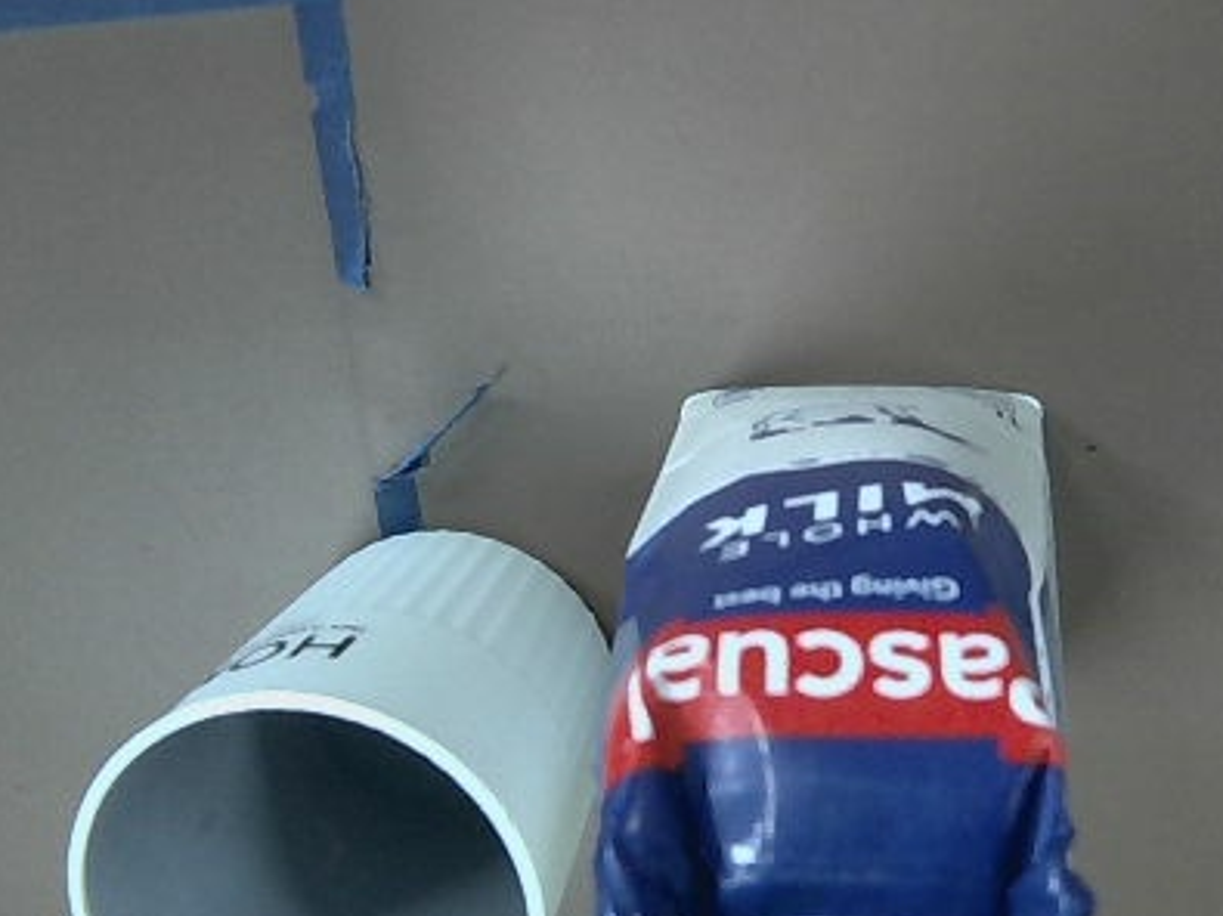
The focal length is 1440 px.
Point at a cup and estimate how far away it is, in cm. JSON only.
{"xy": [323, 858], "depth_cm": 31.5}
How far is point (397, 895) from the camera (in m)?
0.312
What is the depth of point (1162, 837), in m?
0.330
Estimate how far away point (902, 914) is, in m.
0.140
